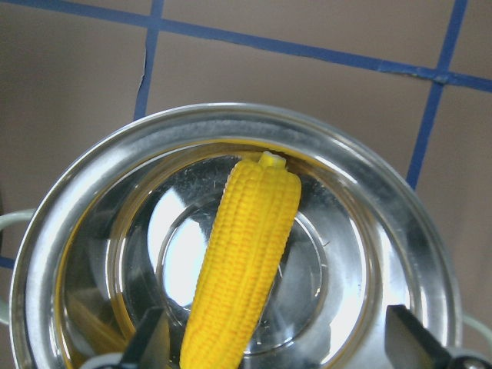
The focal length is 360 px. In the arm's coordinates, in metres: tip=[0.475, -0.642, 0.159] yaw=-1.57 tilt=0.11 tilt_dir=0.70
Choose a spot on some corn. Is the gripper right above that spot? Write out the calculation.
Corn: at (258, 205)
Spot straight below the gripper: (273, 271)
Gap right in the picture ≈ -0.009 m
Gap up in the picture ≈ 0.043 m
Picture right, in the arm's axes = (cos(yaw), sin(yaw)) = (cos(-1.57), sin(-1.57)) = (0.001, -1.000)
Picture up, in the arm's axes = (-sin(yaw), cos(yaw)) = (1.000, 0.001)
Move = gap right × picture right + gap up × picture up = -0.009 × (0.001, -1.000) + 0.043 × (1.000, 0.001) = (0.043, 0.009) m
New position = tip + move = (0.475, -0.642) + (0.043, 0.009) = (0.518, -0.633) m
Length of the move = √(0.043² + 0.009²) = 0.044 m
Lined up (within 0.02 m)? 0.044 ≥ 0.02, so no
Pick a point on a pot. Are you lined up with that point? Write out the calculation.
Pot: at (113, 247)
Spot straight below the gripper: (273, 271)
Gap right in the picture ≈ -0.112 m
Gap up in the picture ≈ 0.013 m
Picture right, in the arm's axes = (cos(yaw), sin(yaw)) = (cos(-1.57), sin(-1.57)) = (0.001, -1.000)
Picture up, in the arm's axes = (-sin(yaw), cos(yaw)) = (1.000, 0.001)
Move = gap right × picture right + gap up × picture up = -0.112 × (0.001, -1.000) + 0.013 × (1.000, 0.001) = (0.013, 0.112) m
New position = tip + move = (0.475, -0.642) + (0.013, 0.112) = (0.488, -0.530) m
Length of the move = √(0.013² + 0.112²) = 0.113 m
Lined up (within 0.02 m)? 0.113 ≥ 0.02, so no
